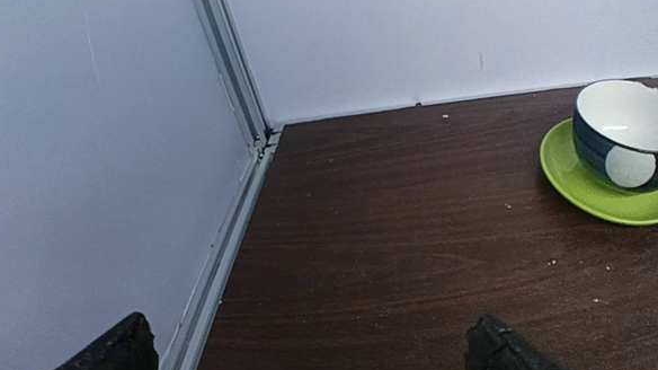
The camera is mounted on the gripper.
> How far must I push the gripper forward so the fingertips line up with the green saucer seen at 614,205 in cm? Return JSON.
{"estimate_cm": 13.2}
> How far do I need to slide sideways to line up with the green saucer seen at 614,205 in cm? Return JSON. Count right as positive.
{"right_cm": 24.6}
